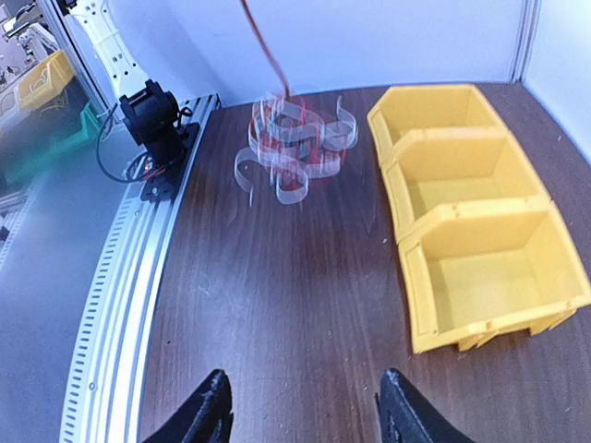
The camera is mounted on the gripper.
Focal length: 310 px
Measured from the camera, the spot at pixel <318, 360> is 29.3 centimeters away.
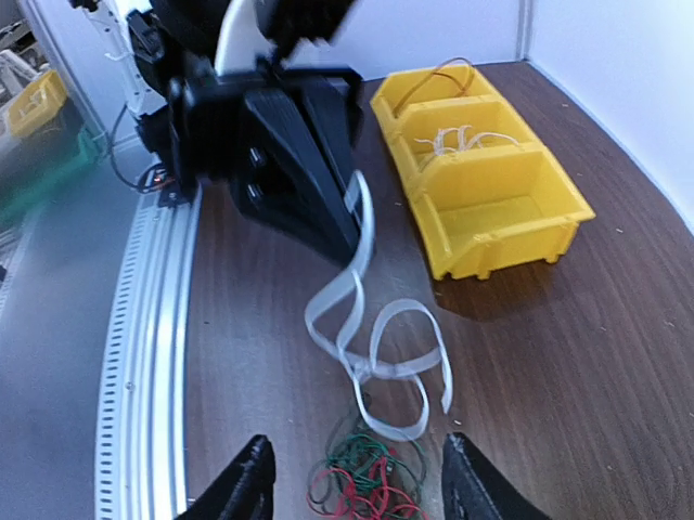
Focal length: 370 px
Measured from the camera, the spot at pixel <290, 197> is 17.1 centimeters away.
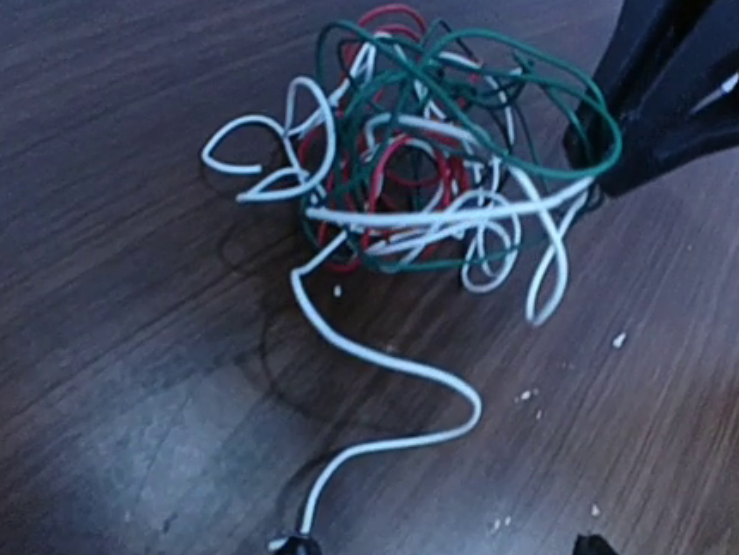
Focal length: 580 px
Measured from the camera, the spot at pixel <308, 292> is 18.2 centimeters away.
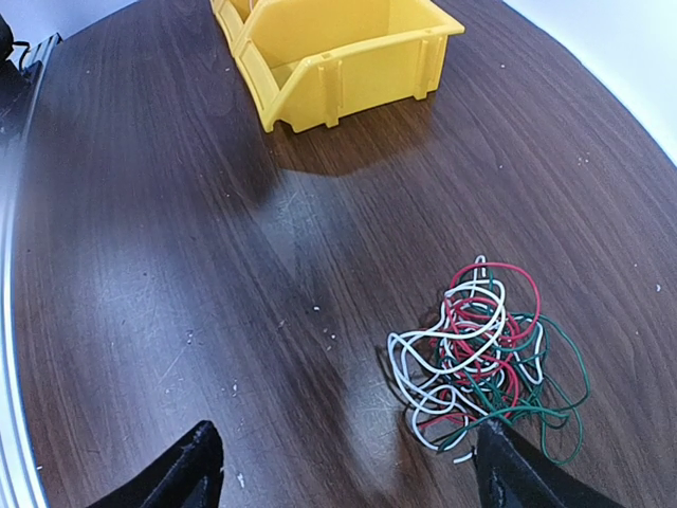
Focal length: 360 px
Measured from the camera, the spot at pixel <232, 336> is 22.8 centimeters away.
